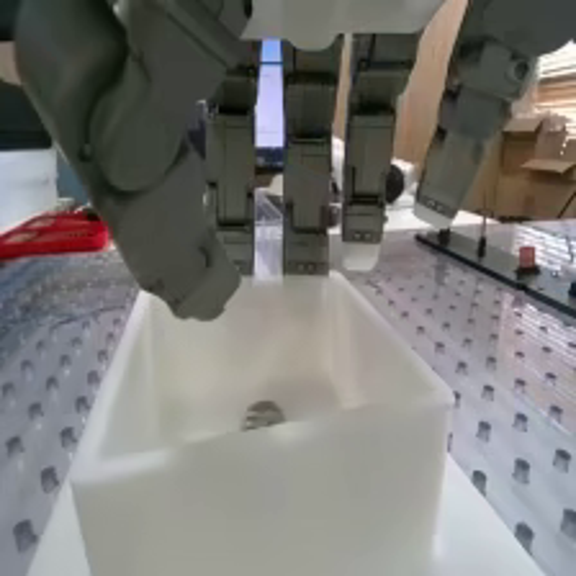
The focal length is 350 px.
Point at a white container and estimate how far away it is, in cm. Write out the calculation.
Location: (276, 502)
Opposite edges: (88, 425), (448, 425)
Apparent size = 448 - 88 = 360 px
True size ≈ 10.8 cm
Distance = focal length * true size / apparent size = 350 * 10.8 / 360 = 10.5 cm
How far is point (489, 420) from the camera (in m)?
0.20
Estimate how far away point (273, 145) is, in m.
1.12
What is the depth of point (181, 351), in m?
0.19
